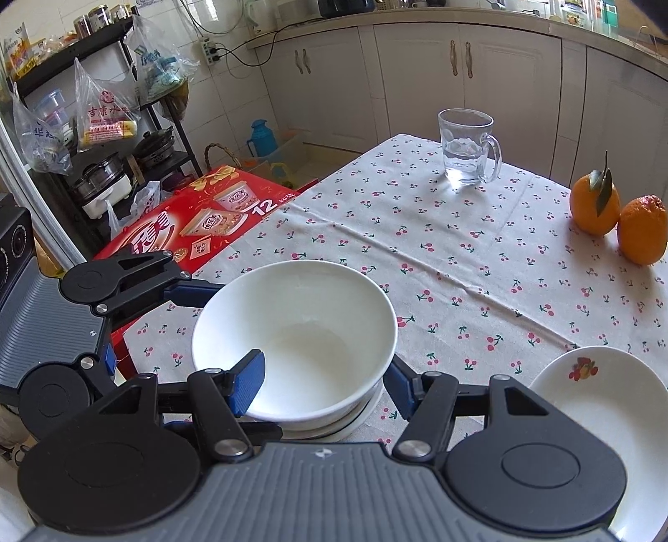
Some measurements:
Measured point to point, the bowl at pixel (292, 334) and the red box at pixel (201, 225) are 0.42 metres apart.
Of the red box at pixel (201, 225) and the point at (522, 174), the camera is farther from the red box at pixel (201, 225).
For the bowl at pixel (292, 334) versus the tablecloth at pixel (459, 259), closer to the camera is the bowl.
Along the optical axis, the point at (244, 156) is offset behind the point at (516, 342) by 1.49 metres.
The point at (165, 113) appears at a camera distance of 1.12 metres.
The point at (550, 398) lies at roughly 0.18 metres from the camera.
Judging by eye, the point at (146, 510) is 0.03 metres from the camera.
Measured from the camera, the point at (514, 273) is 0.29 metres away.
